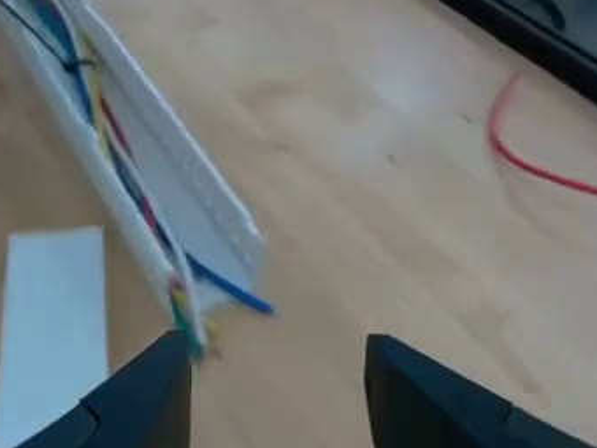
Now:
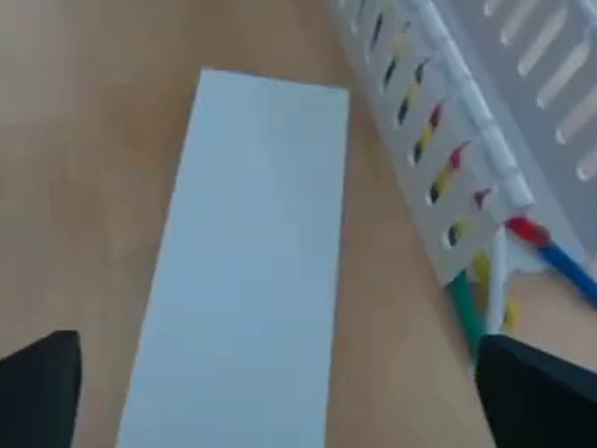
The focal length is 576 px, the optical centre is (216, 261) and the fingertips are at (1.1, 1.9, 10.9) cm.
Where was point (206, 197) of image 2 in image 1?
[24, 312]
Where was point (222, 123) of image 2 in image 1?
[27, 265]
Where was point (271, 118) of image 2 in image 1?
[57, 255]
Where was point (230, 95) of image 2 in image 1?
[29, 247]
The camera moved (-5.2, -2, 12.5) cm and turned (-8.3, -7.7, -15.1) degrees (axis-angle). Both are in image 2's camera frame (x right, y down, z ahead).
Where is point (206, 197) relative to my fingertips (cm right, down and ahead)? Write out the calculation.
Match in image 1: (24, 312)
Lens distortion: small
Corrected for the turn = (24, 312) rotated by (8.3, 7.7, 15.1) degrees = (110, 189)
Parallax in x = 110 - 206 = -96 px
Pixels from centre = 110 - 216 = -106 px
Depth = (focal length × move right - pixels from centre × move ahead) / parallax = (576 × (-5.2) - (-106) × 12.5) / (-96) = (-2995.2 - (-1325)) / (-96) = -1670.2 / (-96) = 17.4 cm
Right of the camera = (x - centre x) × depth / focal length = (206 - 216) × 17.4 / 576 = -0.3 cm
Down from the camera = (y - centre y) × depth / focal length = (197 - 261) × 17.4 / 576 = -1.9 cm
Offset = (right, down, depth) - fingertips = (-0.3, -1.9, 17.4) - (1.1, 1.9, 10.9) = (-1.4, -3.8, 6.5) cm
Between the fingers? no
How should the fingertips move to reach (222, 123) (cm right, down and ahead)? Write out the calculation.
Match in image 1: (27, 265)
Lens distortion: small
Corrected for the turn = (27, 265) rotated by (8.3, 7.7, 15.1) degrees = (123, 144)
Parallax in x = 123 - 222 = -99 px
Pixels from centre = 123 - 216 = -93 px
Depth = (focal length × move right - pixels from centre × move ahead) / parallax = (576 × (-5.2) - (-93) × 12.5) / (-99) = (-2995.2 - (-1162.5)) / (-99) = -1832.7 / (-99) = 18.5 cm
Right of the camera = (x - centre x) × depth / focal length = (222 - 216) × 18.5 / 576 = 0.2 cm
Down from the camera = (y - centre y) × depth / focal length = (123 - 261) × 18.5 / 576 = -4.4 cm
Offset = (right, down, depth) - fingertips = (0.2, -4.4, 18.5) - (1.1, 1.9, 10.9) = (-0.9, -6.3, 7.6) cm
Between the fingers? no
